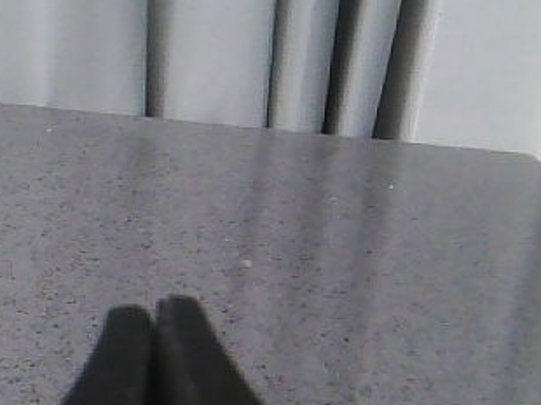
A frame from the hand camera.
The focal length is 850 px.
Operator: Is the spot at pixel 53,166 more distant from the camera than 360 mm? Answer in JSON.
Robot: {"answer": true}
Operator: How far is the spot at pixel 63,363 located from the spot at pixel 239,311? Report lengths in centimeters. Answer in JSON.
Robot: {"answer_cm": 10.7}
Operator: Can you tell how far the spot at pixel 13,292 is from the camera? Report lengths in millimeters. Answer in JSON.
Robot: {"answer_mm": 441}
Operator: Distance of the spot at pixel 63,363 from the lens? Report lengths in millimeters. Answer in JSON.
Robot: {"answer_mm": 391}
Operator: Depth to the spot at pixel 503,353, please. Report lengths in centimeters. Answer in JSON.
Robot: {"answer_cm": 46.6}
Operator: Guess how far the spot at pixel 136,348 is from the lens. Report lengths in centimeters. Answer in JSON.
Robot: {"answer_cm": 9.8}
